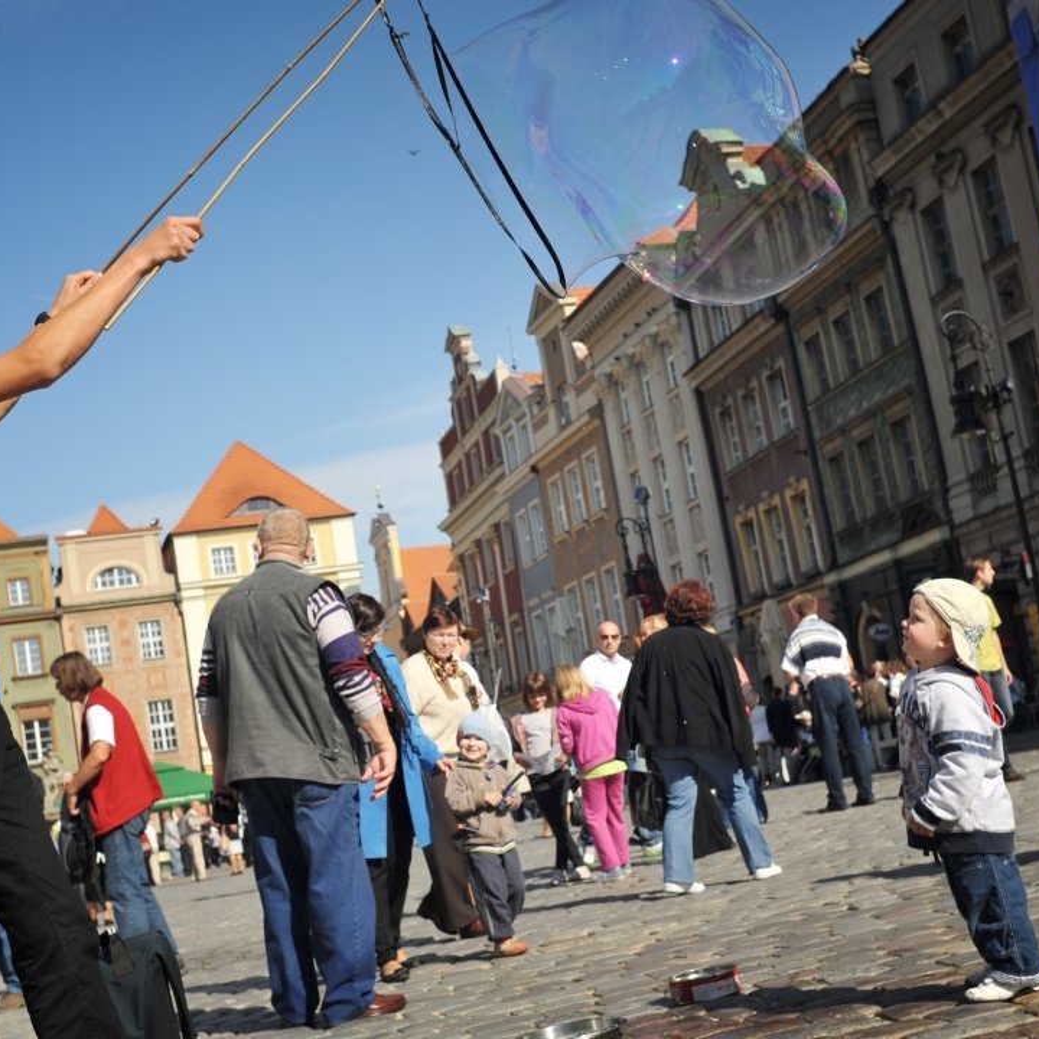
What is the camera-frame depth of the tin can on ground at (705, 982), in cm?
542.6
